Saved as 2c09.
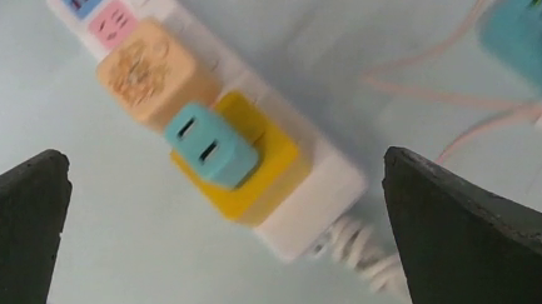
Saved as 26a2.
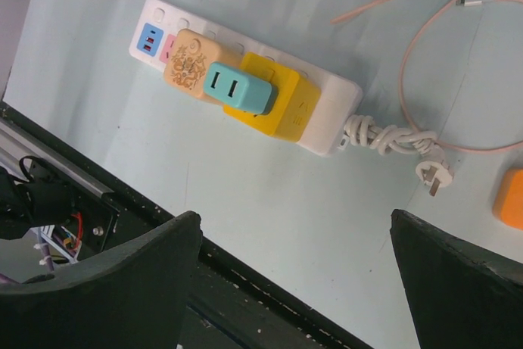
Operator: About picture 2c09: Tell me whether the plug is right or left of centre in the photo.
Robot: Left
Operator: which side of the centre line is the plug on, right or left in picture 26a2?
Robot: Right
